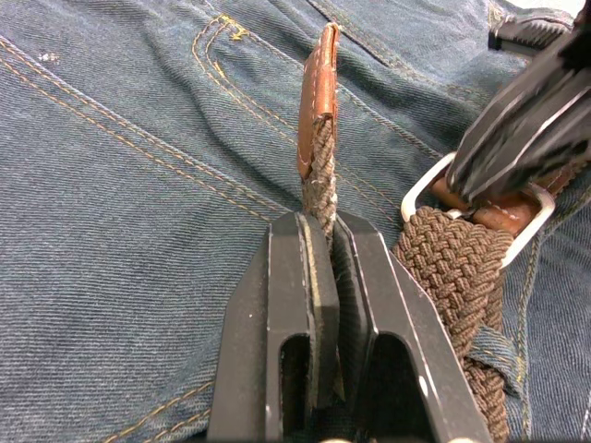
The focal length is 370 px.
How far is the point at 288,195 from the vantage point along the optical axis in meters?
0.135

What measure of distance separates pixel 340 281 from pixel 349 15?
0.201 metres

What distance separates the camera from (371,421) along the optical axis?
63 millimetres

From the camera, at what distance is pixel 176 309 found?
0.105 m

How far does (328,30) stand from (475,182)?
68 mm

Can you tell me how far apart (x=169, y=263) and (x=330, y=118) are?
2.63 inches

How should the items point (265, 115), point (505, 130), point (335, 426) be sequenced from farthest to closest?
1. point (265, 115)
2. point (505, 130)
3. point (335, 426)

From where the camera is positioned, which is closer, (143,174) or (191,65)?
(143,174)

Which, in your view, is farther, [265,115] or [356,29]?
[356,29]

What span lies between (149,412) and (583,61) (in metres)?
0.167

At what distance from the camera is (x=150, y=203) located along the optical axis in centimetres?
12.4

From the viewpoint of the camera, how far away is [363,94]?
173 millimetres

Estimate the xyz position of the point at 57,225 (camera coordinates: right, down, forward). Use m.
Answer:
(-0.073, 0.002, 0.113)

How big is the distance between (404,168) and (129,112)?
11.2 centimetres

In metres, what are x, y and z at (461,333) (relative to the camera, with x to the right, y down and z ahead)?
(0.044, 0.030, 0.094)

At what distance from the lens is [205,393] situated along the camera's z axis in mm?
89

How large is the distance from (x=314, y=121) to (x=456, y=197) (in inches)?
2.71

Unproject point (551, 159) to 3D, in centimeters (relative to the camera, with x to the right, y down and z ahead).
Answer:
(8.1, -1.9, 11.1)

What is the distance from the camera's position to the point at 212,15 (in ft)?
0.592

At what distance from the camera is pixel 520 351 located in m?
0.117

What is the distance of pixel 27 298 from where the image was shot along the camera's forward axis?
9.9cm

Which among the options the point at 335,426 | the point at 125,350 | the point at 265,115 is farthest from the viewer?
the point at 265,115

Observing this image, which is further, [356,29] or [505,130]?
[356,29]
